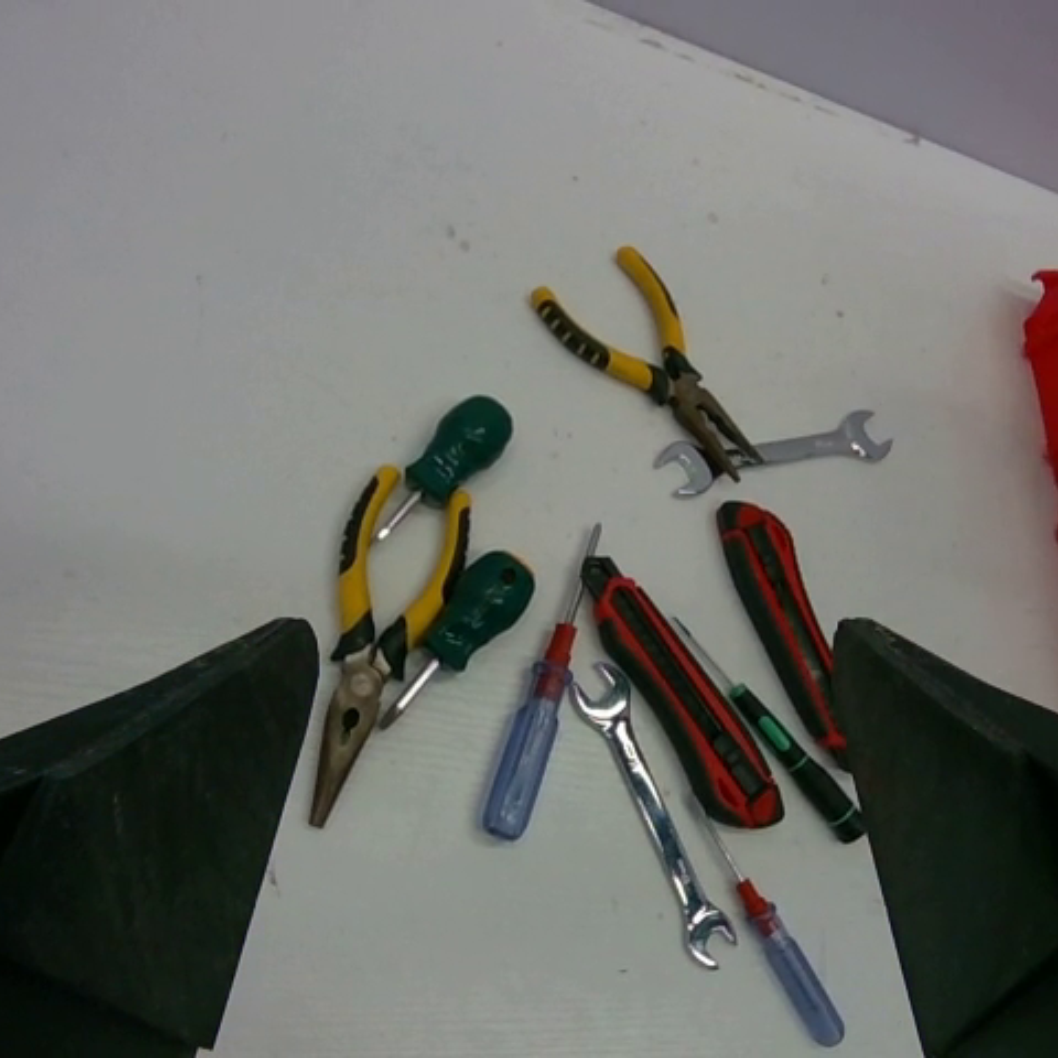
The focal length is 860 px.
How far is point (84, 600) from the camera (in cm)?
35.1
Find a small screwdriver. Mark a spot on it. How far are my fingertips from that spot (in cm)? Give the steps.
Where the fingertips would meet: pixel (570, 636), depth ≈ 14.9 cm
Small screwdriver: pixel (527, 743), depth ≈ 38.7 cm
Ahead = object depth − fingertip depth = 38.7 − 14.9 = 23.8 cm
Right of the fingertips ≈ -2.9 cm
Down from the fingertips ≈ 7.4 cm
Straight-line distance = √(ahead² + right² + down²) = √(23.8² + (-2.9)² + 7.4²) = 25.1 cm
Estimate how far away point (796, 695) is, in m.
0.454
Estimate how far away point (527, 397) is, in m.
0.464
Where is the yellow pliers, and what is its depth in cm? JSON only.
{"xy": [675, 384], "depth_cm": 49.0}
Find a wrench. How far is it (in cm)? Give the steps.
Pixel: (607, 715)
Opposite edges: (602, 695), (713, 933)
Span in pixels = √((713 − 602)² + (933 − 695)²) = 263 px
Physical span ≈ 12.1 cm
Depth = focal length × physical span / span in pixels = 860 × 12.1 / 263 = 39.6 cm
